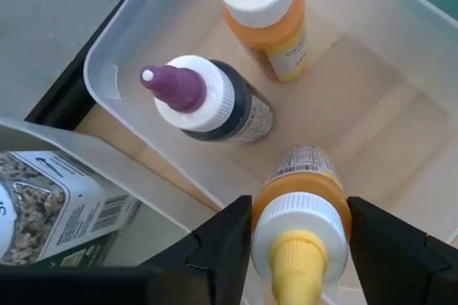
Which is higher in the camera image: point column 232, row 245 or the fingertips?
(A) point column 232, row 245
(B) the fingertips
(B) the fingertips

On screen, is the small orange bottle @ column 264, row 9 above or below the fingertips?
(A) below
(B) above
(B) above

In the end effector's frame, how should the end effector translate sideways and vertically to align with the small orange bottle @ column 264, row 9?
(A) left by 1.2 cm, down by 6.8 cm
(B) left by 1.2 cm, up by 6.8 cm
(B) left by 1.2 cm, up by 6.8 cm

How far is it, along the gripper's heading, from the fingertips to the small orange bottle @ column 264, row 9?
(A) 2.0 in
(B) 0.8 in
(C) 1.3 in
(B) 0.8 in

